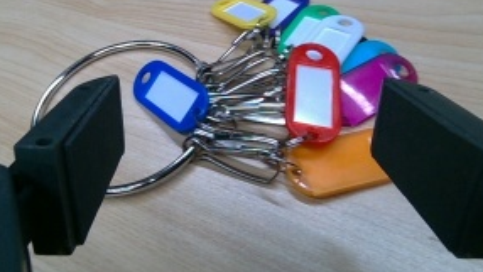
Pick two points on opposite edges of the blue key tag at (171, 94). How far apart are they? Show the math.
Real size ~ 2.1 cm
Edges: (156, 115), (185, 76)
Size in pixels = sqrt((185 - 156)**2 + (115 - 76)**2) = 49 px
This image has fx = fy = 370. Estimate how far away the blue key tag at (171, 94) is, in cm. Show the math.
Depth = focal length * real size / size in pixels = 370 * 2.1 / 49 = 15.9 cm
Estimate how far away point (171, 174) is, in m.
0.14
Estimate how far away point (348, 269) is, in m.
0.11
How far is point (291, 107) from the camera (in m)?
0.14
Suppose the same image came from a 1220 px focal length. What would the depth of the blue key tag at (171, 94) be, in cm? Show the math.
Depth = focal length * real size / size in pixels = 1220 * 2.1 / 49 = 52.3 cm
